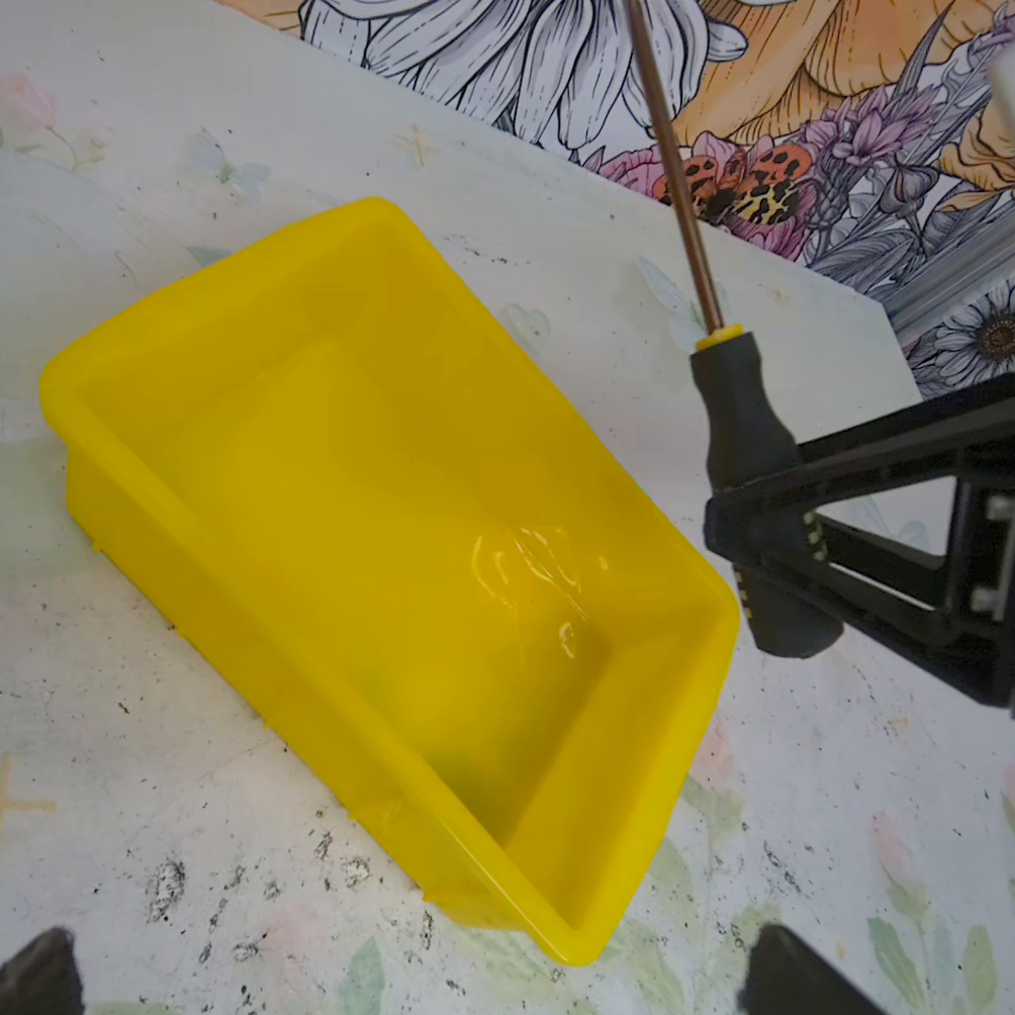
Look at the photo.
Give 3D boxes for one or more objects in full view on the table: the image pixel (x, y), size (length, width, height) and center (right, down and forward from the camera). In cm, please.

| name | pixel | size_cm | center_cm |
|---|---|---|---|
| yellow plastic bin | [325, 461] | [24.4, 18.2, 7.6] | [-3.6, 2.3, 28.3] |

